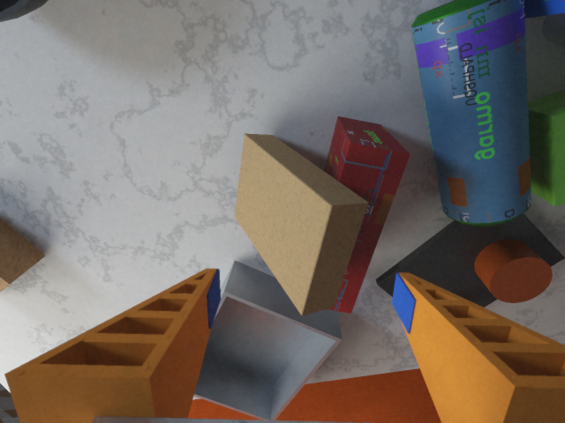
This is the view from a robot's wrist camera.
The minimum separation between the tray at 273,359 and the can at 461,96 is 13.1 centimeters.
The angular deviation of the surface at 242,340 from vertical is 90 deg.
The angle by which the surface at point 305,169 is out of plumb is 0 deg.
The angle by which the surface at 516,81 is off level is 29 deg.
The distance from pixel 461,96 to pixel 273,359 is 30.2 centimeters.
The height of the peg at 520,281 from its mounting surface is 2.6 centimeters.
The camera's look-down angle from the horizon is 63 deg.
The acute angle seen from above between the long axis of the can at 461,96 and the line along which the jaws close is 69 deg.
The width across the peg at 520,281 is 4.4 centimeters.
